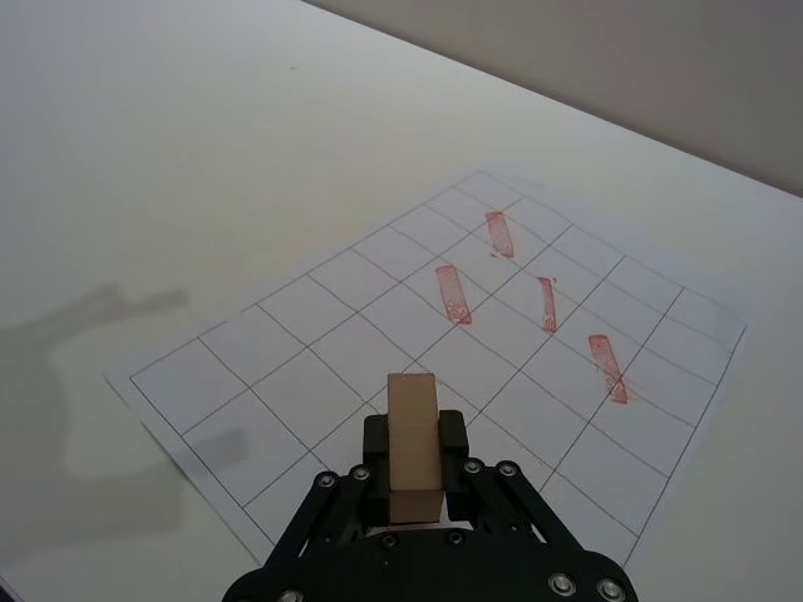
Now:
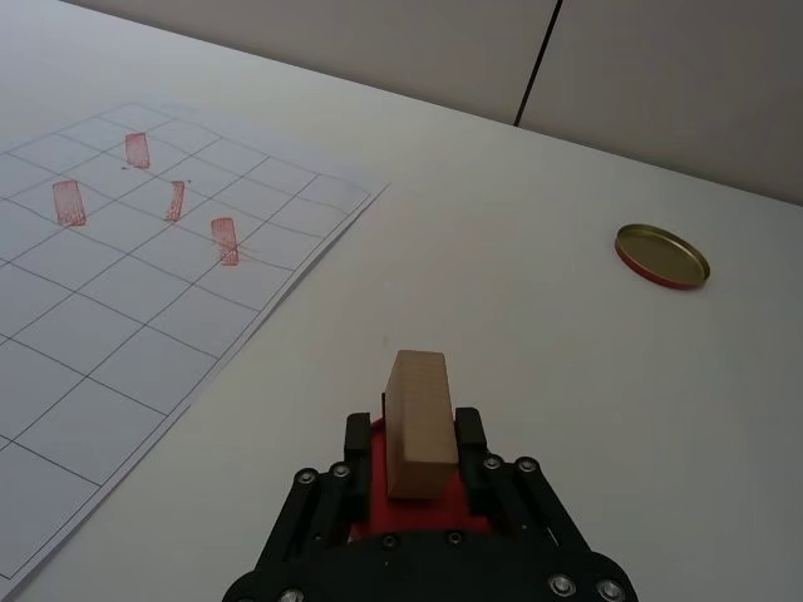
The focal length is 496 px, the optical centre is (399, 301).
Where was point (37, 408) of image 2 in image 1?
hidden
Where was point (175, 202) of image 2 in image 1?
[547, 306]
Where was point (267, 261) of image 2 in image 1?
[657, 403]
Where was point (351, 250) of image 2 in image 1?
[743, 402]
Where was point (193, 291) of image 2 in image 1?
[591, 431]
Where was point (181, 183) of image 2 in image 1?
[547, 281]
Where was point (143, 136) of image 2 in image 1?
[501, 215]
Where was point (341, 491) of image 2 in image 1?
on the gripper
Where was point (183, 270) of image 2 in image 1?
[575, 400]
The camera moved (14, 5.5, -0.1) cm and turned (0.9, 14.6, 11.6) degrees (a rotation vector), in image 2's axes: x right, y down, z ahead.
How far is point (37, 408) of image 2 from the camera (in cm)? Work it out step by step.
Same point in image 1: hidden, so can't triangulate
Depth: about 18.9 cm
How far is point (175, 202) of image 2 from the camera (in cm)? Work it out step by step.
Same point in image 1: (547, 306)
Lens distortion: small
Without the rotation = (547, 306) rotated by (-0.9, -14.6, -11.6) degrees = (416, 297)
Shift in x = 416 - 175 = 241 px
Pixels from centre = 416 - 399 = 17 px
Depth = (focal length * move right - pixels from centre * move ahead) / shift = (496 * 14 - 17 * (-0.1)) / 241 = (6944 - (-1.7)) / 241 = 6945.7 / 241 = 28.8 cm
